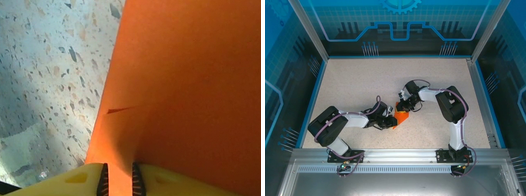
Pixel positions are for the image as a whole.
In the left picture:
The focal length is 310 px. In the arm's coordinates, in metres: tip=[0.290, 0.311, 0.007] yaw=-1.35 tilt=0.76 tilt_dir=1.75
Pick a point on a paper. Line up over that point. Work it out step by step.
Paper: pixel (240, 92)
Going straight down, the gripper lands at: (123, 176)
Gap right in the image ~ 0.031 m
Gap up in the image ~ 0.042 m
Image right, in the arm's axes = (cos(yaw), sin(yaw)) = (cos(-1.35), sin(-1.35)) = (0.219, -0.976)
Image up, in the arm's axes = (-sin(yaw), cos(yaw)) = (0.976, 0.219)
Move = gap right * image right + gap up * image up = 0.031 * (0.219, -0.976) + 0.042 * (0.976, 0.219) = (0.048, -0.021) m
New position = tip + move = (0.290, 0.311) + (0.048, -0.021) = (0.338, 0.290) m
Length of the move = sqrt(0.048**2 + (-0.021)**2) = 0.052 m
Lined up before the move (within 0.02 m)? 0.052 >= 0.02, so no
